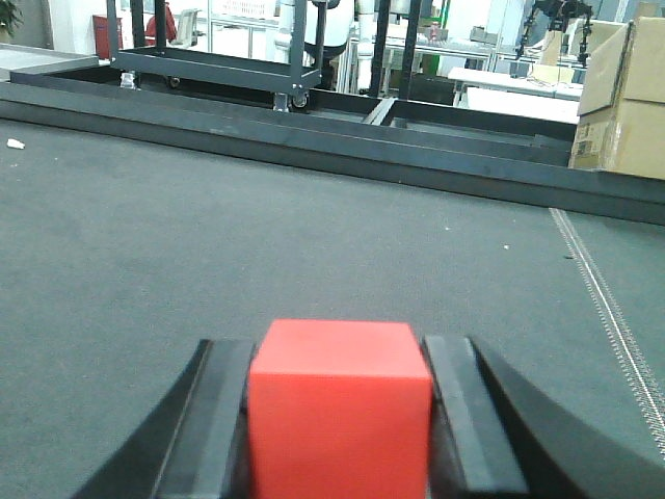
Along the camera's viewing axis, pixel <479, 290> is 656 mm out.
The depth of pixel <409, 253> is 736 mm.
The camera depth at pixel <89, 304> is 556 mm.
Weighing pixel <89, 360> against pixel <534, 480> for camera distance, the nearer is pixel <534, 480>.
